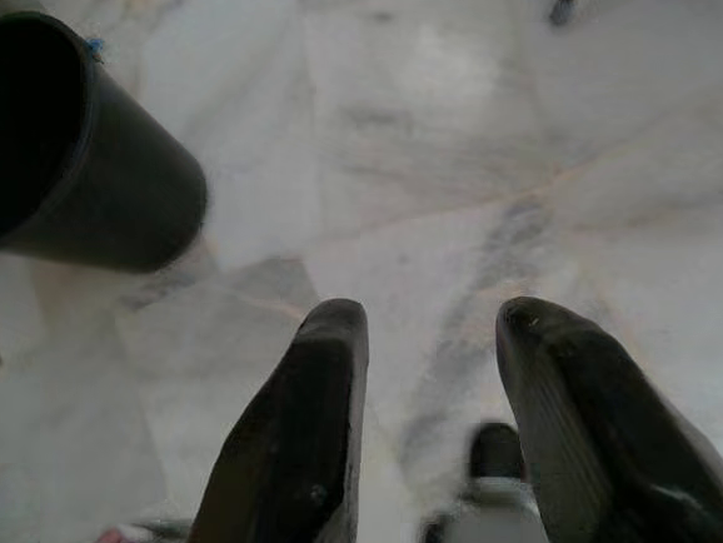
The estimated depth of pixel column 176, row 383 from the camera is 30 inches.
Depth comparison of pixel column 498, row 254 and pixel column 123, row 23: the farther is pixel column 123, row 23.
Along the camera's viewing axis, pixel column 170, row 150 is 29 inches out.
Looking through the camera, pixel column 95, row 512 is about 30 inches away.
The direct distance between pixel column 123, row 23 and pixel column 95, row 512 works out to 33 inches.
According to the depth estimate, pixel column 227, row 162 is 32 inches from the camera.
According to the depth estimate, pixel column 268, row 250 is 30 inches from the camera.
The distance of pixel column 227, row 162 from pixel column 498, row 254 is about 18 inches.
